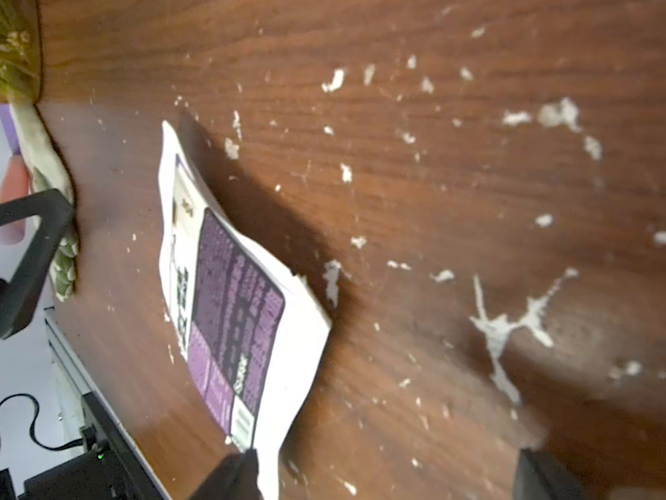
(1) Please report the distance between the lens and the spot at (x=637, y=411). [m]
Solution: The depth is 0.079 meters.
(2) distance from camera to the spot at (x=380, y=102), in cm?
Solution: I'd estimate 11.3 centimeters.
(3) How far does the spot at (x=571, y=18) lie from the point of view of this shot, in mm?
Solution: Somewhere near 75 millimeters.
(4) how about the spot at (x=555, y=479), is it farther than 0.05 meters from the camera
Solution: yes
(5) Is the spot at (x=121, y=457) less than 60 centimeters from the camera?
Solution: yes
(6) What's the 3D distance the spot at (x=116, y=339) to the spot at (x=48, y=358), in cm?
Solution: It's about 40.0 centimeters.
